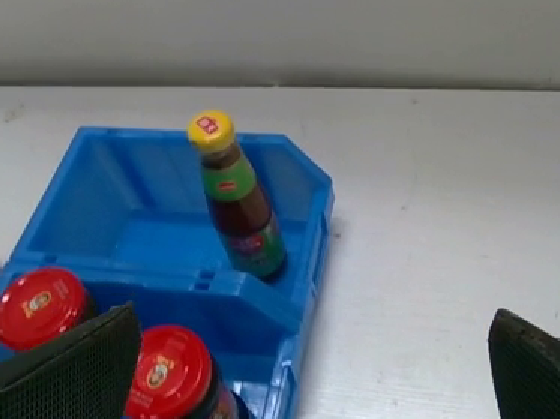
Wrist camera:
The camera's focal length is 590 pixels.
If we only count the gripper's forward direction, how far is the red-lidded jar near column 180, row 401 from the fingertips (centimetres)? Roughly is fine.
8 centimetres.
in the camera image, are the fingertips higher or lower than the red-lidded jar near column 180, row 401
Higher.
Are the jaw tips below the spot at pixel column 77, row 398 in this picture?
No.
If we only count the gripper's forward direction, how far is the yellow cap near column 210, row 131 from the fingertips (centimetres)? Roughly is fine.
25 centimetres.
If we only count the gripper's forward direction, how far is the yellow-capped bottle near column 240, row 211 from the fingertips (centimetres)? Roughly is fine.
24 centimetres.
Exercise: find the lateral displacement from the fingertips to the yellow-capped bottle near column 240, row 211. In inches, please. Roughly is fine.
3 inches left.
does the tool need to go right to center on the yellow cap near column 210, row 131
No.
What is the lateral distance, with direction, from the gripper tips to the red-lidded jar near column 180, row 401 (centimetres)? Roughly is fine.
9 centimetres left.
